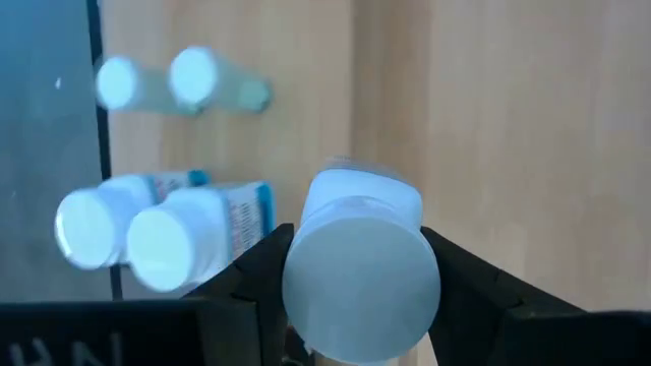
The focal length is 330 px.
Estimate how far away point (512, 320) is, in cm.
5.6
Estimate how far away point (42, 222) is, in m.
1.60
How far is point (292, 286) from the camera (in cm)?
7.8
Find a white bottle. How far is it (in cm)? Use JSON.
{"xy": [193, 233], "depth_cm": 14.9}
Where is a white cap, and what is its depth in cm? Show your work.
Location: (360, 275)
Edge pixels: (295, 236), (424, 333)
Apparent span = √((424 − 295)² + (333 − 236)²) = 161 px
Real span ≈ 3.9 cm
Distance from the camera = focal length × real span / apparent span = 330 × 3.9 / 161 = 8.0 cm
